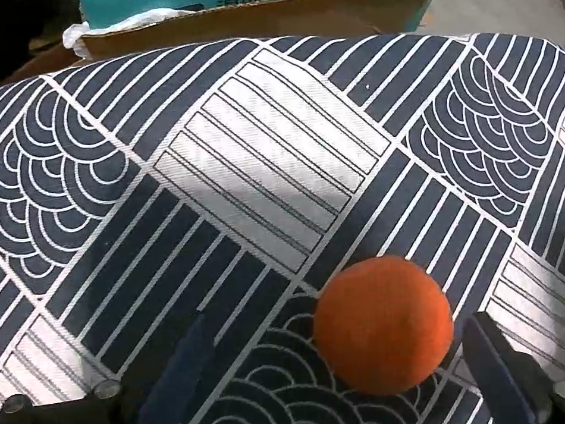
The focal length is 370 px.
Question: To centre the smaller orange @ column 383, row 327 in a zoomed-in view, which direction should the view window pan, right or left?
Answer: right

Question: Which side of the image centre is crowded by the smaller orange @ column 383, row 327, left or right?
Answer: right

